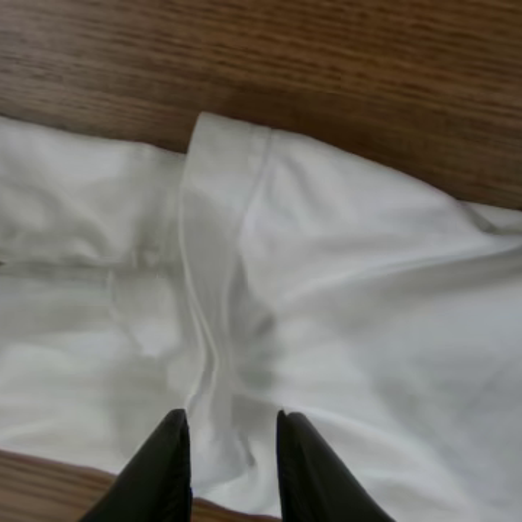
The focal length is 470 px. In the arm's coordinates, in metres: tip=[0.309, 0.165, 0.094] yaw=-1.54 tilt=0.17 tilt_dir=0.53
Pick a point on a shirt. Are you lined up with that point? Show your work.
Shirt: at (366, 290)
Spot straight below the gripper: (263, 289)
Offset right in the image ≈ 0.038 m
Offset up in the image ≈ 0.000 m
Image right, in the arm's axes = (cos(yaw), sin(yaw)) = (cos(-1.54), sin(-1.54)) = (0.031, -1.000)
Image up, in the arm's axes = (-sin(yaw), cos(yaw)) = (1.000, 0.031)
Move = offset right * image right + offset up * image up = 0.038 * (0.031, -1.000) + 0.000 * (1.000, 0.031) = (0.001, -0.038) m
Goal = tip + move = (0.309, 0.165) + (0.001, -0.038) = (0.310, 0.127) m
Length of the move = sqrt(0.001^2 + (-0.038)^2) = 0.038 m
Lined up (within 0.02 m)? 0.038 >= 0.02, so no
